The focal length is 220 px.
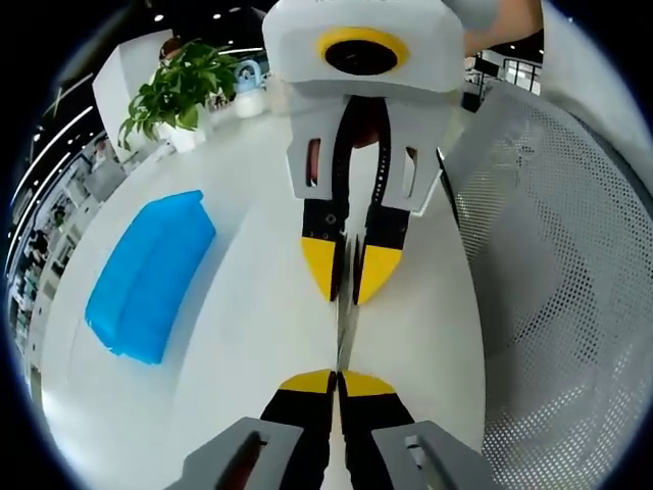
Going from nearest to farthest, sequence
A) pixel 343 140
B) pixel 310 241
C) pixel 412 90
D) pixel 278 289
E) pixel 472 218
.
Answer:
pixel 412 90
pixel 343 140
pixel 310 241
pixel 278 289
pixel 472 218

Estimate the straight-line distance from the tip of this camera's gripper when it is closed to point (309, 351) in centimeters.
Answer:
2.7

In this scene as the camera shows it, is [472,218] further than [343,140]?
Yes

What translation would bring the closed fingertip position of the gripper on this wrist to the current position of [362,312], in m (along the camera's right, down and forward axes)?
(0.013, -0.026, 0.028)

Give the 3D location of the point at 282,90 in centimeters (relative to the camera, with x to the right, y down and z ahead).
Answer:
(-13.9, -43.0, 39.0)

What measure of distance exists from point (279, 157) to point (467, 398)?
36.4 centimetres

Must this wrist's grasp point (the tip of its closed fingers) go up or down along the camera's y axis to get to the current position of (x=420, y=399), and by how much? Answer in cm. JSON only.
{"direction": "down", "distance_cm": 2.4}

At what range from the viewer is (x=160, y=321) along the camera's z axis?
13.1cm

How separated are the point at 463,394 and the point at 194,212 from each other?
26.4 centimetres

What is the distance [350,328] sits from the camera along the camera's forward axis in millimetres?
138

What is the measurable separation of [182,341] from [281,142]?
13.78 inches

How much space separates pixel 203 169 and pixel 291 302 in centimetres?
35.5

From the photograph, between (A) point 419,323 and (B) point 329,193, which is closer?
(B) point 329,193

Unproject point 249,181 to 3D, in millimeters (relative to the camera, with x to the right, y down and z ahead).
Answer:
(-123, -115, 264)

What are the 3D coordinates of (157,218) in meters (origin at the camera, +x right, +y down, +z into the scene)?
(-0.231, -0.058, 0.199)

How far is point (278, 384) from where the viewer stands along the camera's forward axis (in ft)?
0.39

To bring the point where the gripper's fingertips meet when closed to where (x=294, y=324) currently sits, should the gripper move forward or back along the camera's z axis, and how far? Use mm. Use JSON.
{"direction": "forward", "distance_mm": 28}

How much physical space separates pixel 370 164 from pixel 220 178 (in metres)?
0.23

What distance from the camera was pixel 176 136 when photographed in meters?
0.42

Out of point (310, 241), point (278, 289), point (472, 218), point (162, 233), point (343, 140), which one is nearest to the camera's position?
point (343, 140)

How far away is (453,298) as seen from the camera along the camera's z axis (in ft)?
0.47

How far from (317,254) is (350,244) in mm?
58

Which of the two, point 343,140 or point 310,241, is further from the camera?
point 310,241

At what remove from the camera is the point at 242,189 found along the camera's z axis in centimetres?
25.4

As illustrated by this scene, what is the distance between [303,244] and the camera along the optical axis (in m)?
0.12

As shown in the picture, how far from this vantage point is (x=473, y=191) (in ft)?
0.63

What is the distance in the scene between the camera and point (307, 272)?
0.548 ft
